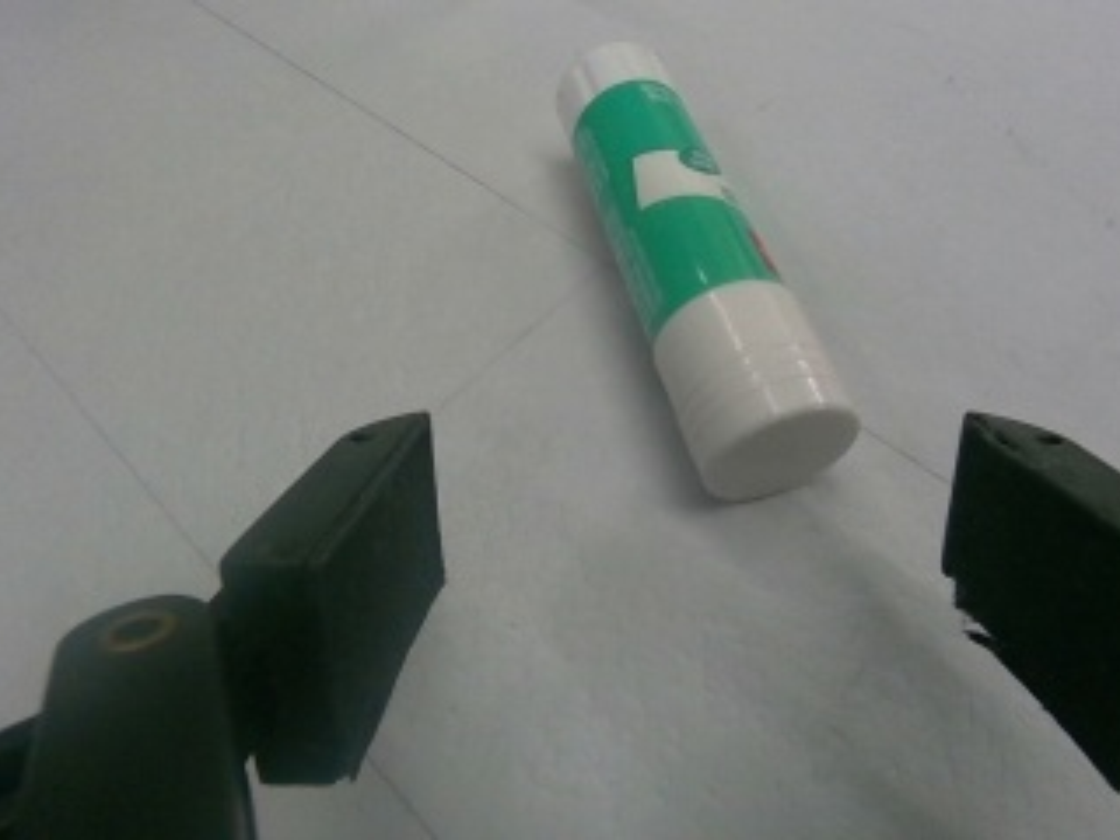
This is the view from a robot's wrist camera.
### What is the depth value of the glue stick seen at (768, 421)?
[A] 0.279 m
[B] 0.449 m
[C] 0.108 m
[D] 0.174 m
C

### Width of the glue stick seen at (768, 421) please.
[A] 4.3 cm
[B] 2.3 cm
B

